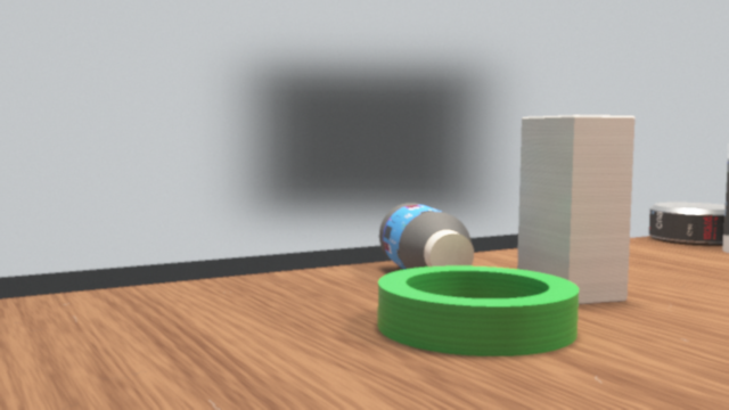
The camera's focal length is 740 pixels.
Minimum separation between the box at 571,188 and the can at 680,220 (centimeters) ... 24
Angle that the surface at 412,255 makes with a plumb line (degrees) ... 8
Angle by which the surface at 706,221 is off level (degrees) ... 90
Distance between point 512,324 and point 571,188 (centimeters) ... 13
